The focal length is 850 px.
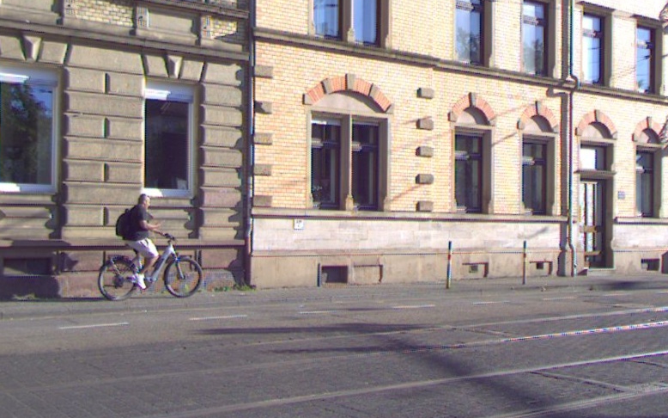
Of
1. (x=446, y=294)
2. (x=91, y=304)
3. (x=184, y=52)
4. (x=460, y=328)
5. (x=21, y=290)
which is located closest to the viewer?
(x=460, y=328)

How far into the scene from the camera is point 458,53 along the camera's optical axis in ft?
67.0

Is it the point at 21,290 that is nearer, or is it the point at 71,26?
the point at 21,290

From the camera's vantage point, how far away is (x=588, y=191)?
77.5ft

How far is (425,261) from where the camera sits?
1954 cm

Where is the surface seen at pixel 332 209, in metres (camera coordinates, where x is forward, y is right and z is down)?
(18.26, -0.01, 0.01)

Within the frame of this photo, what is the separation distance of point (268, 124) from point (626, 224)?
480 inches

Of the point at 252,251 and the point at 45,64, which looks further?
the point at 252,251

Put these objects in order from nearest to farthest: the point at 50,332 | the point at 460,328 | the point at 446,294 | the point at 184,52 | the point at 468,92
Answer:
the point at 50,332 < the point at 460,328 < the point at 446,294 < the point at 184,52 < the point at 468,92

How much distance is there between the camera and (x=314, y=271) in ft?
58.7

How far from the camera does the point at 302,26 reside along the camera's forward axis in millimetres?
17622

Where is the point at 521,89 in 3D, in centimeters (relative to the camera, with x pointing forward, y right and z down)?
(2175, 486, -297)

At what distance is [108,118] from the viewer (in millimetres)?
15521

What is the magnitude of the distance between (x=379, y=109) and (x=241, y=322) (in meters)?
9.30

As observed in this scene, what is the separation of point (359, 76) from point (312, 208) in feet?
10.0

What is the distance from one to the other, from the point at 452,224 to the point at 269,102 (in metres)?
5.72

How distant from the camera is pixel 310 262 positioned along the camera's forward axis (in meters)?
17.8

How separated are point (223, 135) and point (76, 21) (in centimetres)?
344

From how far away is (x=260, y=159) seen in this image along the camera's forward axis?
1716cm

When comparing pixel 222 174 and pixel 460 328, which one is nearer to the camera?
pixel 460 328

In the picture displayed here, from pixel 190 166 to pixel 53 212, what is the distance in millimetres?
2794

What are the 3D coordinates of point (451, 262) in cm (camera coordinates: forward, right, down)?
(2022, 284, 124)

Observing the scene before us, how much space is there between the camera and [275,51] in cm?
1743
